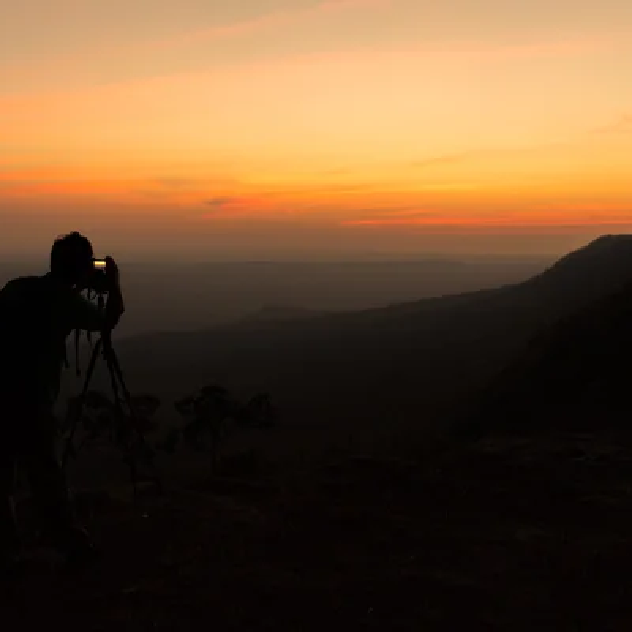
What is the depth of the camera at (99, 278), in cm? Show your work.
Opposite edges: (98, 258), (98, 293)
Physical size ≈ 30.2 cm
Size in the image = 293 − 258 = 35 px
Focal length ≈ 690 px
Distance = focal length × physical size ÷ size in the image = 690 × 30.2 ÷ 35 = 595.4 cm
